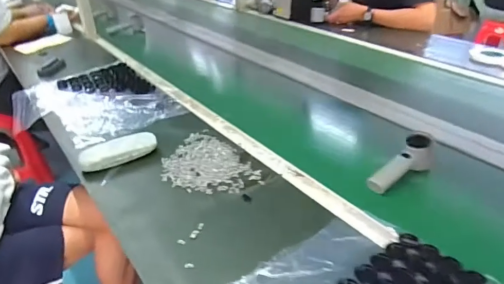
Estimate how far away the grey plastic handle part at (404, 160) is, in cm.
71.8
